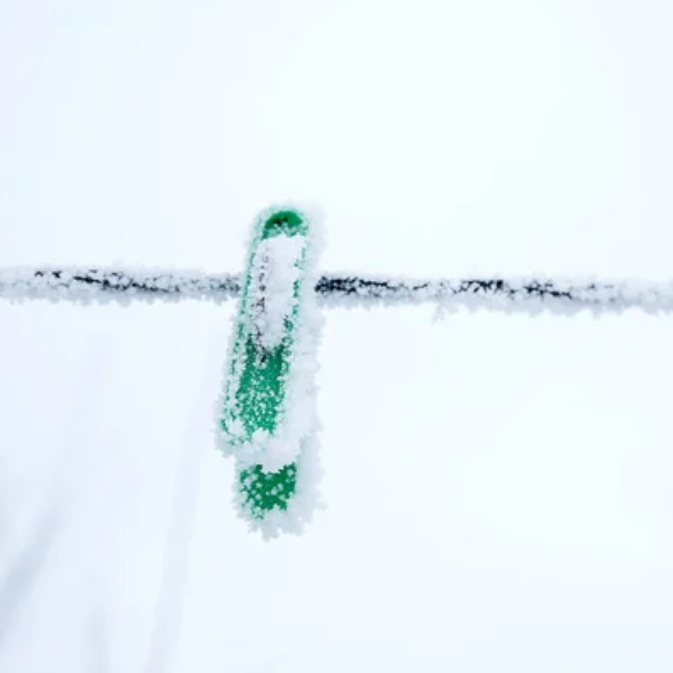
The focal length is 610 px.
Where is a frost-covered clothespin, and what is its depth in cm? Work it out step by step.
Pixel: (275, 375)
Edge pixels: (268, 534), (282, 209)
Span in the image = √((282 − 268)² + (534 − 209)²) = 325 px
Actual span ≈ 7.8 cm
Distance = focal length × actual span / span in the image = 610 × 7.8 / 325 = 14.6 cm
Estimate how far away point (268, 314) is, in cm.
14.6
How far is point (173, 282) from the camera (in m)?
0.17
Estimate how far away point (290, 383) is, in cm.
14.4
